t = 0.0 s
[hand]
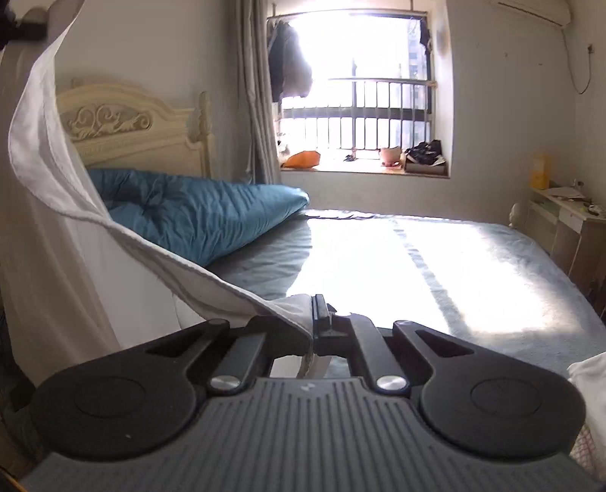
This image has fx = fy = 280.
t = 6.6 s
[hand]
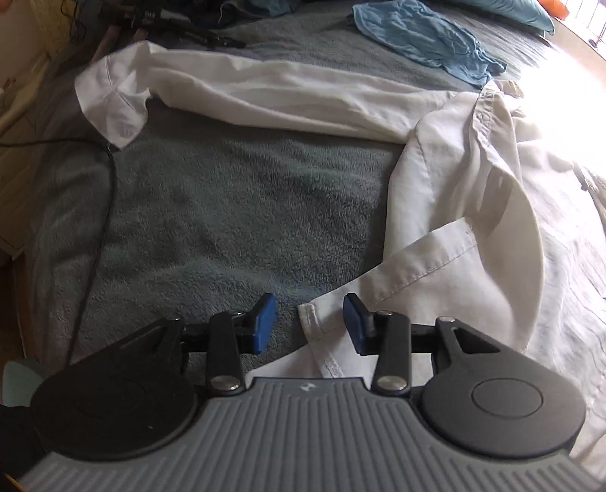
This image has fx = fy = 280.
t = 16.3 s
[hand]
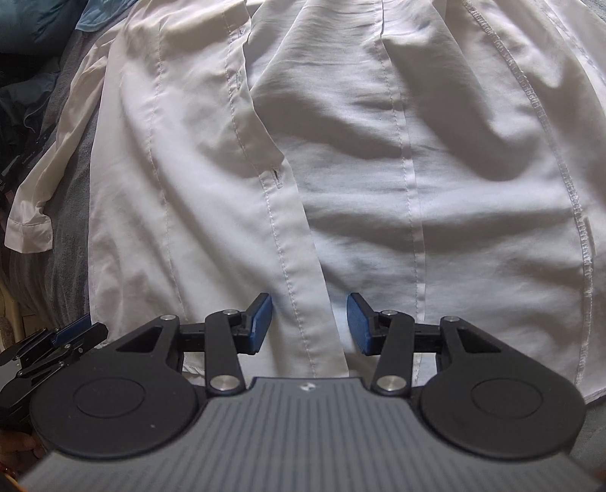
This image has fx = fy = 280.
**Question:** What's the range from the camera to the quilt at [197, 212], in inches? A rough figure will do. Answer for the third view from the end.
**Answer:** 36 inches.

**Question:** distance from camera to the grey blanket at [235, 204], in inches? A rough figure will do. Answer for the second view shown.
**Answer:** 8 inches.

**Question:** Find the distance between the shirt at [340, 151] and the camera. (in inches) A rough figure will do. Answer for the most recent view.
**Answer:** 6 inches.

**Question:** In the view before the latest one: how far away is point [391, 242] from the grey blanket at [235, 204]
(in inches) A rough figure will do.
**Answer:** 5 inches.

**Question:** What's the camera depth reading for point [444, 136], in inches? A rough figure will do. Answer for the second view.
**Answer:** 9 inches.

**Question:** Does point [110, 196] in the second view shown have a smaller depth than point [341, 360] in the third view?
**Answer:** No.

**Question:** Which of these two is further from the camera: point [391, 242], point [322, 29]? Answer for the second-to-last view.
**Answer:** Point [322, 29].

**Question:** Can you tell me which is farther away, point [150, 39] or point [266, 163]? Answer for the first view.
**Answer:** Point [266, 163].

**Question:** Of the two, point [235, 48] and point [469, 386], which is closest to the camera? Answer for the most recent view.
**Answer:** Point [469, 386].

